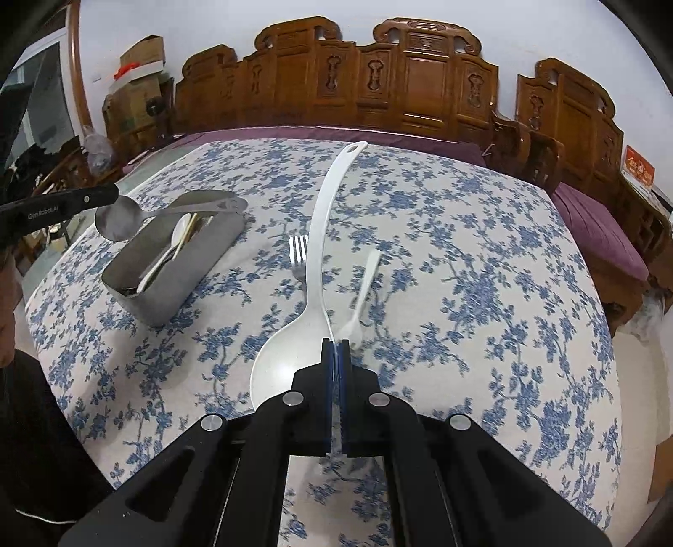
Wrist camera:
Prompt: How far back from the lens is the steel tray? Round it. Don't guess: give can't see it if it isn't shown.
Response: 10 inches

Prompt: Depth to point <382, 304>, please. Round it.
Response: 10 inches

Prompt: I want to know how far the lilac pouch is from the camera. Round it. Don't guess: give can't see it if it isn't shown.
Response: can't see it

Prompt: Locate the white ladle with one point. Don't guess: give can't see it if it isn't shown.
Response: <320, 236>

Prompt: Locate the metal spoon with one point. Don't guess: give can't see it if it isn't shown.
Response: <121, 221>

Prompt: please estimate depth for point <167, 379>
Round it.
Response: 8 inches

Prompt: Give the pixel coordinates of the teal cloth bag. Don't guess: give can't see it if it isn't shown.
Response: can't see it

